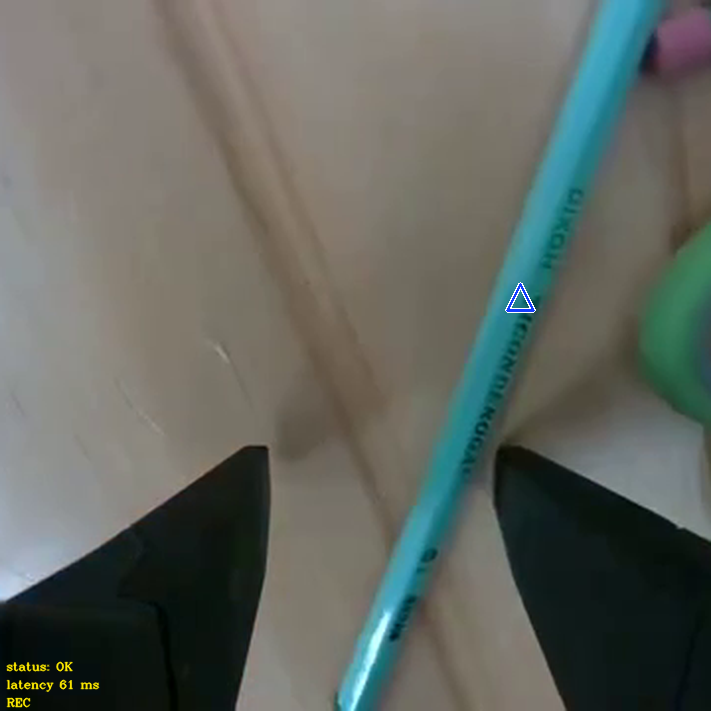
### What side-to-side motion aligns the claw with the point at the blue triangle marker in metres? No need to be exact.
0.02 m right

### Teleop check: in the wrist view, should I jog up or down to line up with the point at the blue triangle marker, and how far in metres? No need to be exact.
0.03 m up

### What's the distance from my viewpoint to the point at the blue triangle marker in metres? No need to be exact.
0.10 m

